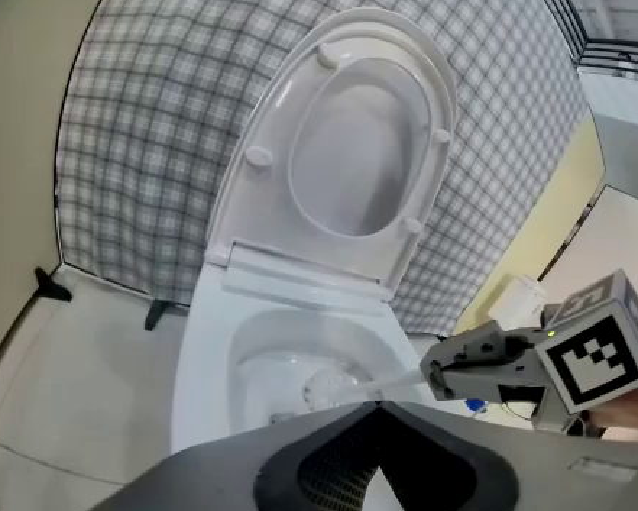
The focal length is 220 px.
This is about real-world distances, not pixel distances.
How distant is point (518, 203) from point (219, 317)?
4.118 ft

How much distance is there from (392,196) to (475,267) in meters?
0.832

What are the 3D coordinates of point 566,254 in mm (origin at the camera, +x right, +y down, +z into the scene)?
(1892, -93, 1050)

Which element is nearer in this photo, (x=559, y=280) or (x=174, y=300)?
(x=174, y=300)

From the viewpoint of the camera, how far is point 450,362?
0.634 feet

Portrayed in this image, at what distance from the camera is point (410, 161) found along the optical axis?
412mm

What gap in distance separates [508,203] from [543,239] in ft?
1.899

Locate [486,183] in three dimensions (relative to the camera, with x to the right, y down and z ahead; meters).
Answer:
(0.659, -0.322, 0.717)

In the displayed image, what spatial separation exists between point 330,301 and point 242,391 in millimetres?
218

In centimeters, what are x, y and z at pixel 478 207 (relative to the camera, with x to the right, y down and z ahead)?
(65.3, -22.4, 76.7)

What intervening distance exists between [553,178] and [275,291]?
57.62 inches

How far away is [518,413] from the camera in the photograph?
2.407 ft

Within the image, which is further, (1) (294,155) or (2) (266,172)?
(1) (294,155)

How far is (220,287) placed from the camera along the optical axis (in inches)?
12.70

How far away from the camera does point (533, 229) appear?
0.899 meters

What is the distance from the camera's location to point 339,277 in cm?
42.9

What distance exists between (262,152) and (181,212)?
1.440 feet

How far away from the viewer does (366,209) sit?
452 millimetres

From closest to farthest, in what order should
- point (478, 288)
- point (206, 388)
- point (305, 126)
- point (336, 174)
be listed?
point (206, 388), point (305, 126), point (336, 174), point (478, 288)

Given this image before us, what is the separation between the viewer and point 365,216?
45.6 centimetres

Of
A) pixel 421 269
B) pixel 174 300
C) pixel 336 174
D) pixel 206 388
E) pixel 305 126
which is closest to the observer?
pixel 206 388

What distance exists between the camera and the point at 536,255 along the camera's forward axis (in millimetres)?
1013

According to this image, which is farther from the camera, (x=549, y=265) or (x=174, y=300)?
(x=549, y=265)
